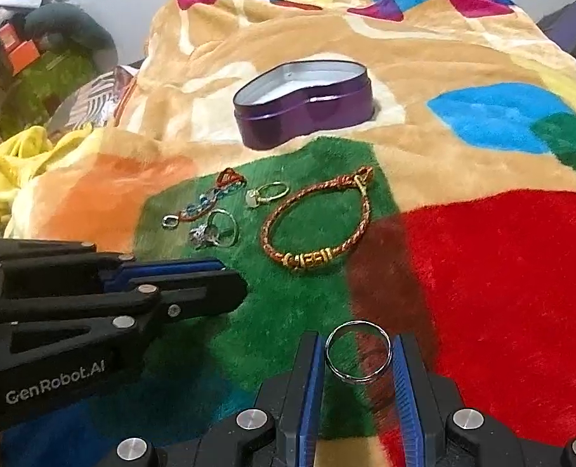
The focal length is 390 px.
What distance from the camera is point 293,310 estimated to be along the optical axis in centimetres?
16.1

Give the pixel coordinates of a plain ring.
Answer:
(359,353)

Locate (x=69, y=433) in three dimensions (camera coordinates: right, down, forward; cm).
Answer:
(-9.7, 8.2, 13.3)

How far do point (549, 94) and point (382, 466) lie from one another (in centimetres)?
28.0

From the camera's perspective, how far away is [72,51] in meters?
1.536

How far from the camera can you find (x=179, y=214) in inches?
9.40

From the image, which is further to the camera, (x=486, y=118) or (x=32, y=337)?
(x=486, y=118)

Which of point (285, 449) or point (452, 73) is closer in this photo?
point (285, 449)

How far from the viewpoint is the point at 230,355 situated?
5.99 inches

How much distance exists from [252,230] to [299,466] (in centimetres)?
14.8

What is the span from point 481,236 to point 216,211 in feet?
0.490

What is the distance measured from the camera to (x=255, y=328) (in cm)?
15.9

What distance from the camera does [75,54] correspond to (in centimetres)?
156.6

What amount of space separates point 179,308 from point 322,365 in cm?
6.6

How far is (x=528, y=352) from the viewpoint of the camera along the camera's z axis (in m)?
0.117

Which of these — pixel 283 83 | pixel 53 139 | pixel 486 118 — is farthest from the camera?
pixel 53 139

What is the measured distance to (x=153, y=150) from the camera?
30.9cm

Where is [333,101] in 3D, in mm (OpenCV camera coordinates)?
(29, -91, 257)
